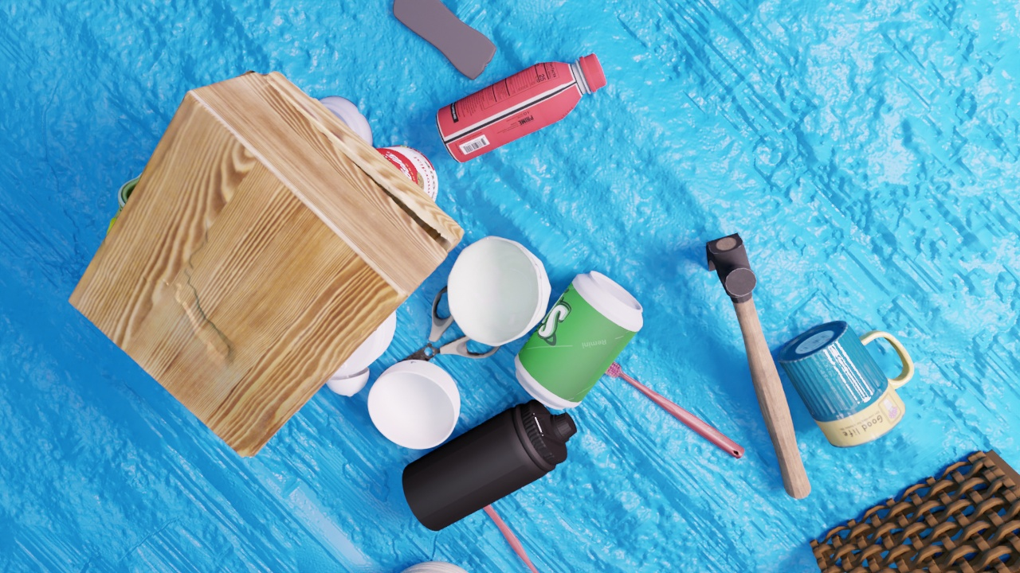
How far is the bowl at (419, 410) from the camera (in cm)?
85.6
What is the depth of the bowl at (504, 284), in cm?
80.0
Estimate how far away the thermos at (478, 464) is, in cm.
84.1
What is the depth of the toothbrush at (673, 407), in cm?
82.5
